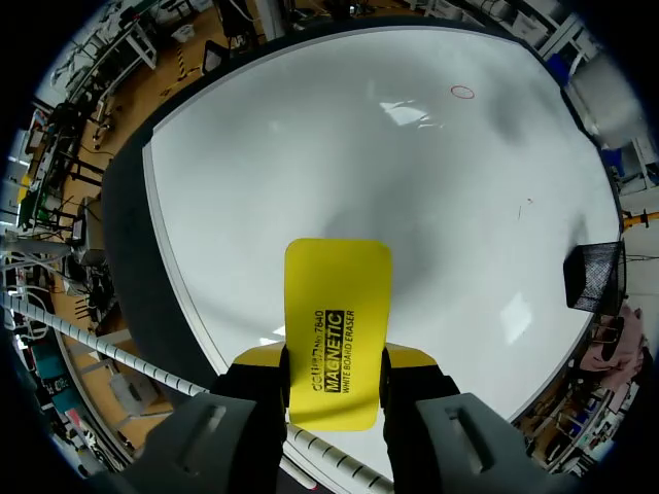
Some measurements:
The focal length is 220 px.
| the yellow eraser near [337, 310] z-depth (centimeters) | 9.0 |
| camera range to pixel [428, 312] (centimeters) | 16.4 |
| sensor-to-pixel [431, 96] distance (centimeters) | 17.4 |
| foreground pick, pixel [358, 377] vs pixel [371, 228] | pixel [358, 377] |
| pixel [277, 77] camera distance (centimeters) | 17.7 |
